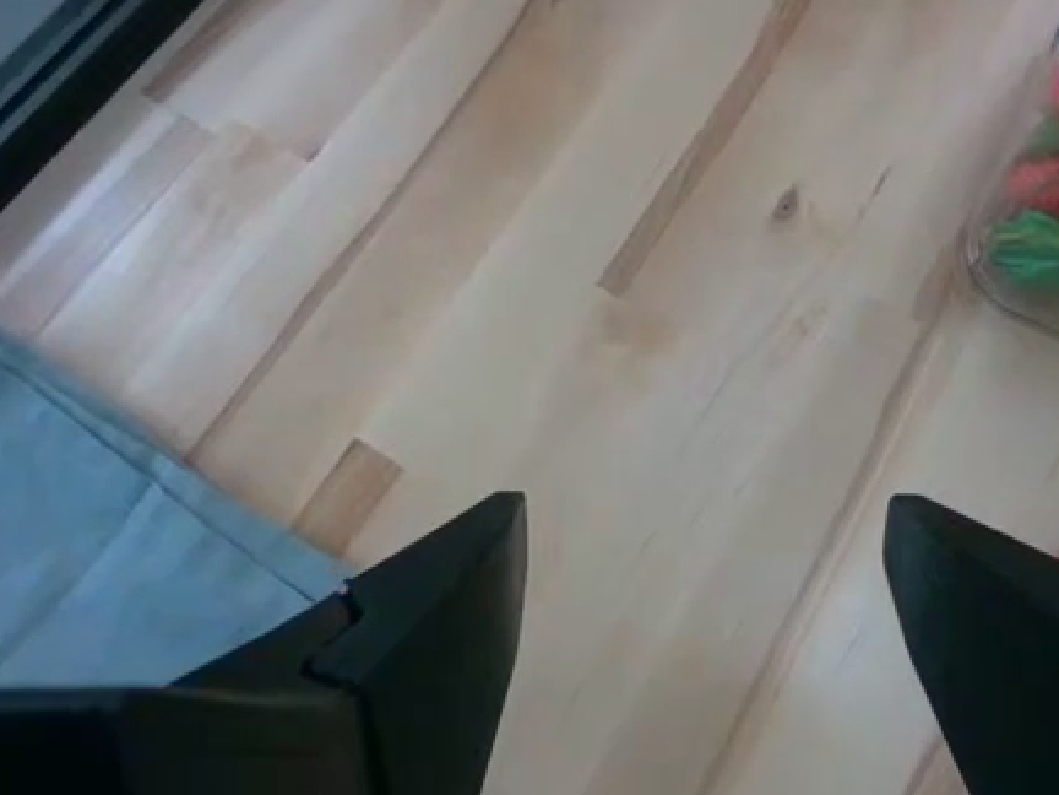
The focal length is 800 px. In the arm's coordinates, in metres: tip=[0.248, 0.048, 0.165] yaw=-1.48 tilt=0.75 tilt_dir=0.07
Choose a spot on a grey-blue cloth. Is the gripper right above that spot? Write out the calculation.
Grey-blue cloth: pixel (55, 563)
Spot straight below the gripper: (661, 641)
Error right in the image ≈ -0.205 m
Error up in the image ≈ 0.024 m
Image right, in the arm's axes = (cos(yaw), sin(yaw)) = (cos(-1.48), sin(-1.48)) = (0.091, -0.996)
Image up, in the arm's axes = (-sin(yaw), cos(yaw)) = (0.996, 0.091)
Move = error right · image right + error up · image up = -0.205 · (0.091, -0.996) + 0.024 · (0.996, 0.091) = (0.005, 0.206) m
Goal = tip + move = (0.248, 0.048) + (0.005, 0.206) = (0.253, 0.254) m
Length of the move = √(0.005² + 0.206²) = 0.206 m
Lined up (within 0.02 m)? 0.206 ≥ 0.02, so no
